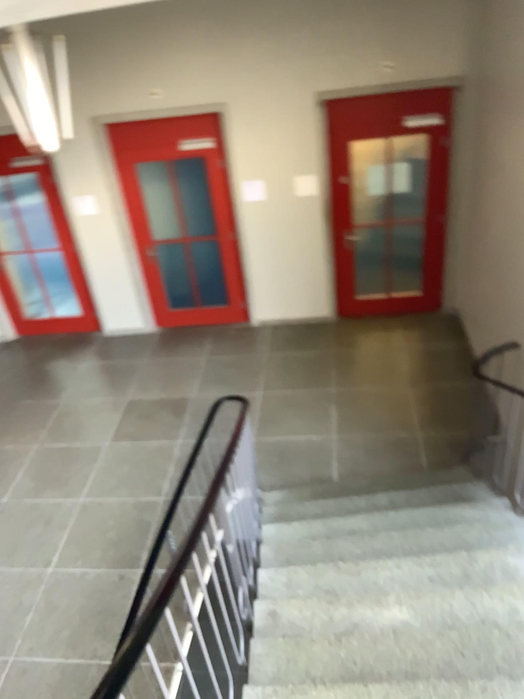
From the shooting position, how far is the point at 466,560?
125 inches

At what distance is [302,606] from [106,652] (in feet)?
5.43

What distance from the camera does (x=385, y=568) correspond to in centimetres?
315

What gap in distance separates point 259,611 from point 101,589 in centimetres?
179

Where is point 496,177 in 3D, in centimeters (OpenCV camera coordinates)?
(191, -139, 480)

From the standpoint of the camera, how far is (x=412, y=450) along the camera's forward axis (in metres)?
4.89

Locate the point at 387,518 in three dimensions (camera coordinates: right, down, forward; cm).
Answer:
(80, 110, 380)

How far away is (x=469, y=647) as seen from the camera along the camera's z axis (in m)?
2.43

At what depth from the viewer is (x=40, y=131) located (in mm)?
3773

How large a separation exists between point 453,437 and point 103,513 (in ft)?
9.66

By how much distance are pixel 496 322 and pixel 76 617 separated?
3856mm

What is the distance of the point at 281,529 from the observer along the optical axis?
375 cm

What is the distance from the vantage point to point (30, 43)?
3.54 m

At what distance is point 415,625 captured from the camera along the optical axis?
2602 mm

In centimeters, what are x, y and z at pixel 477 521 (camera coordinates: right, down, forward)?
(133, 108, 364)

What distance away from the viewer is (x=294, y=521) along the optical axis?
388 cm
